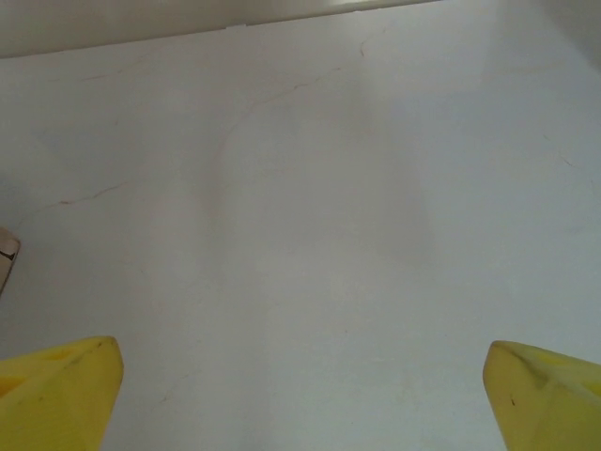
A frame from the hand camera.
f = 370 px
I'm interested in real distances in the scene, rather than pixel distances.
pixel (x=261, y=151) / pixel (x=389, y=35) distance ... 17.1cm
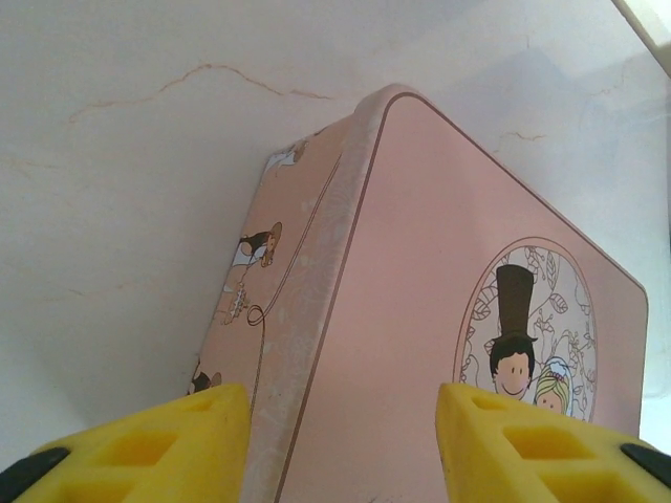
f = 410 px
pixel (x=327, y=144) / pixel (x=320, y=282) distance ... 5.8cm
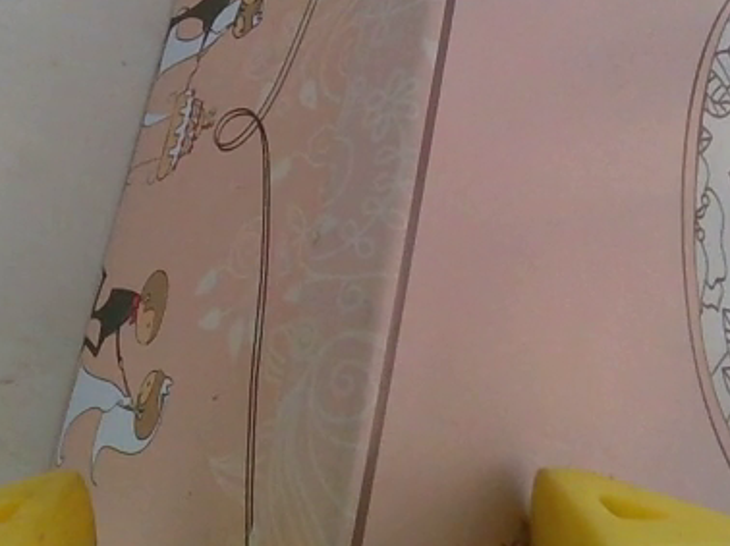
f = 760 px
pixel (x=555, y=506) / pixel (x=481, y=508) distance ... 0.9cm
